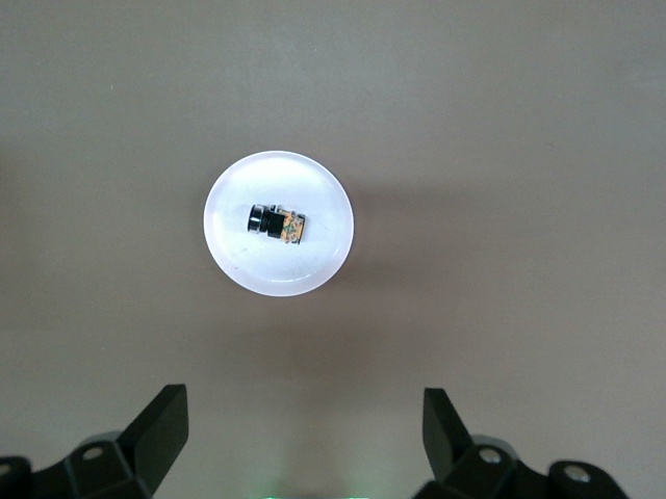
Input: Determine if the end effector, advanced 20 cm along its pointing direction, would still be short of the plate at pixel column 266, row 265. (yes/no)
Output: yes
Input: The plate at pixel column 266, row 265 is to the right of the end effector, true? (yes/no)
Output: no
